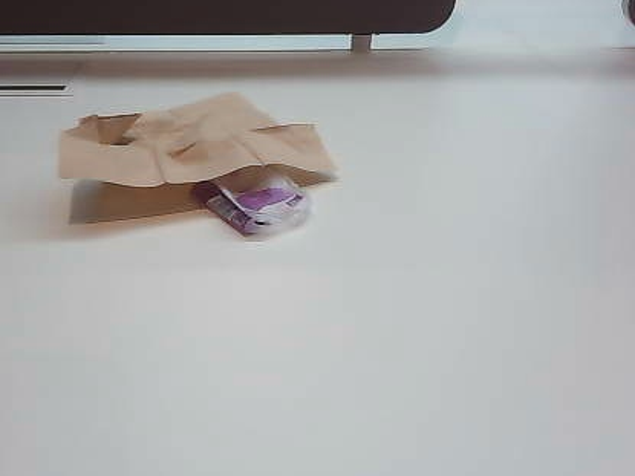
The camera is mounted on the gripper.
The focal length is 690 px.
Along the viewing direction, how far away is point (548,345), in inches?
Roughly 14.3 inches.

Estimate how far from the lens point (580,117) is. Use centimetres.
Depth: 65.2 centimetres.

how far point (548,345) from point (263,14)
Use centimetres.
Around 54.9 centimetres.

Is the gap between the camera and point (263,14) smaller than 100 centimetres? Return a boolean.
True

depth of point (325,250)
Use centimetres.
Estimated at 43.6 centimetres.

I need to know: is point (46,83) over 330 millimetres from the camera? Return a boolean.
True

